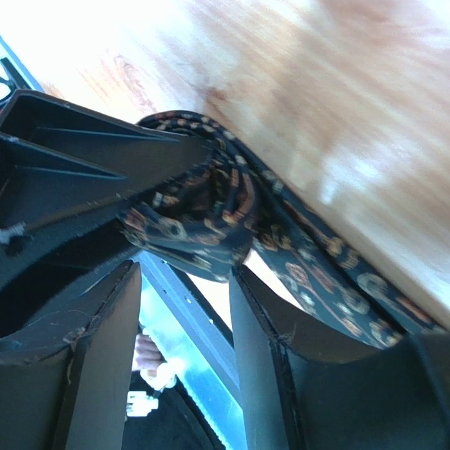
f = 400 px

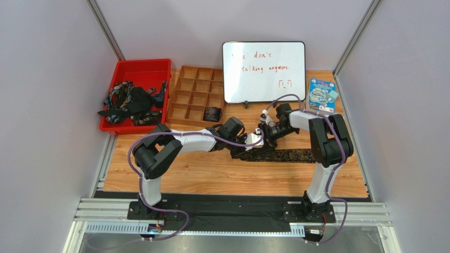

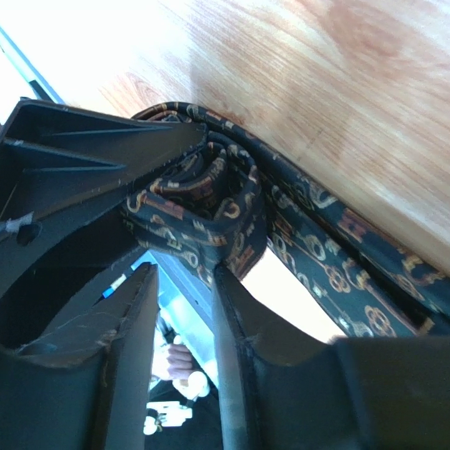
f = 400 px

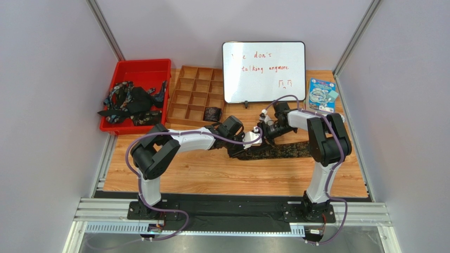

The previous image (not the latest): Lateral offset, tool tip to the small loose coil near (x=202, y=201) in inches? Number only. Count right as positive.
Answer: 0.3
